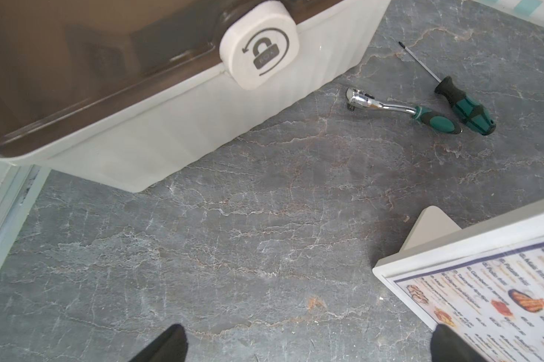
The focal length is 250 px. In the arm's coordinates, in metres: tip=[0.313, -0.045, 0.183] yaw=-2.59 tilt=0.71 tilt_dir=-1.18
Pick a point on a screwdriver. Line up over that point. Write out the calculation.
Screwdriver: at (474, 116)
Where the gripper would land: (282, 288)
Offset right in the picture ~ 0.232 m
Offset up in the picture ~ 0.191 m
Picture right, in the arm's axes = (cos(yaw), sin(yaw)) = (cos(-2.59), sin(-2.59)) = (-0.852, -0.524)
Picture up, in the arm's axes = (-sin(yaw), cos(yaw)) = (0.524, -0.852)
Move = offset right * picture right + offset up * picture up = 0.232 * (-0.852, -0.524) + 0.191 * (0.524, -0.852) = (-0.098, -0.284) m
New position = tip + move = (0.313, -0.045) + (-0.098, -0.284) = (0.215, -0.329) m
Length of the move = sqrt((-0.098)**2 + (-0.284)**2) = 0.300 m
Already lined up (within 0.02 m)? 0.300 >= 0.02, so no
